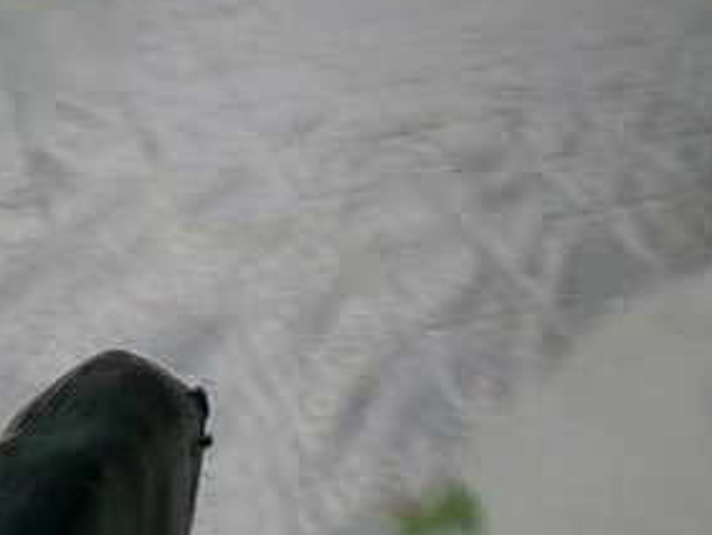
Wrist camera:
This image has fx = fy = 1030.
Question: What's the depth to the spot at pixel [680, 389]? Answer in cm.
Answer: About 36.3 cm.

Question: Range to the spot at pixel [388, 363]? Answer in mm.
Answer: About 629 mm.

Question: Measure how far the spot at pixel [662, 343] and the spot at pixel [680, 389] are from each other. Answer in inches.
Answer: About 1.6 in.

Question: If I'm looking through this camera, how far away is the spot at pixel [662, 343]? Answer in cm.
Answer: About 40.1 cm.

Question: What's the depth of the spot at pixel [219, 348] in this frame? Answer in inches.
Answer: About 25.7 in.

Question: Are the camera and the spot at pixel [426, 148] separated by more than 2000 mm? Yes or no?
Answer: No.

